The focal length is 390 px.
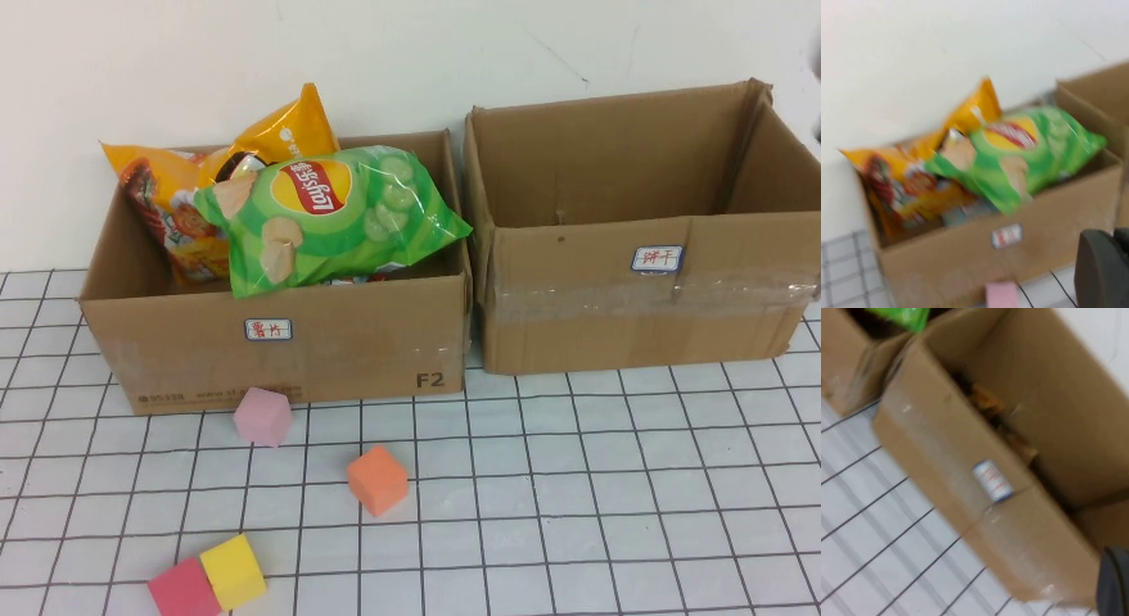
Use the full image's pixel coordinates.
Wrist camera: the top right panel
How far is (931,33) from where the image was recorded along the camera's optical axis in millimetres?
518

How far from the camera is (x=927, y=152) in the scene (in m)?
0.491

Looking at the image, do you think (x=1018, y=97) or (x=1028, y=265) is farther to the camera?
(x=1018, y=97)

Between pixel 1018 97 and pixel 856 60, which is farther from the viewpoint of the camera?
pixel 1018 97

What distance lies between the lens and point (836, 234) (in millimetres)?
620

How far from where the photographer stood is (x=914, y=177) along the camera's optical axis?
494 mm

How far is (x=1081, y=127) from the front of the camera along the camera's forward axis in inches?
19.53

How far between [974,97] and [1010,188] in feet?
0.472

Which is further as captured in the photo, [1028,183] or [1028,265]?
[1028,265]

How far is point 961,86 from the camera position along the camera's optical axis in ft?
1.884

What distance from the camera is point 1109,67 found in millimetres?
646

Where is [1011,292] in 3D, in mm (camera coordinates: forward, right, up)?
(464, 43, -165)

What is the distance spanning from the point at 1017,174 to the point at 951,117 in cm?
12.4

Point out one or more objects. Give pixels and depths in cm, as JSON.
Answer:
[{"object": "green bag", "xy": [1028, 151], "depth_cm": 44.4}]

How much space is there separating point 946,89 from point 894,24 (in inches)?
4.65

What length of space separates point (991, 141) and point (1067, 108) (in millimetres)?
183

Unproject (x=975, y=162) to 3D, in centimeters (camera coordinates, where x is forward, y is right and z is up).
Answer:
(43.2, 0.0, -1.0)

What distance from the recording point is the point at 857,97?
0.522m
